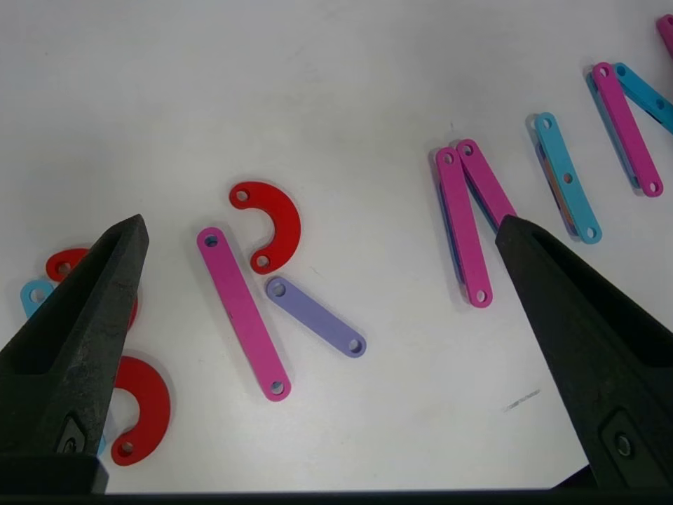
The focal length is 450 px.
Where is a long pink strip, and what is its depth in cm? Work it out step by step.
Location: (601, 72)
Endpoints: (598, 64), (655, 196)
Size in the image = sqrt((655 - 598)^2 + (196 - 64)^2) = 144 px
True size ≈ 13.0 cm
Depth = focal length * true size / size in the image = 450 * 13.0 / 144 = 40.6 cm
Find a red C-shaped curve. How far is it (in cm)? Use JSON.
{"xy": [253, 195], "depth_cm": 33.4}
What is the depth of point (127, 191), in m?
0.320
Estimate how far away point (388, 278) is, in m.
0.352
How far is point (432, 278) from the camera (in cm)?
35.9
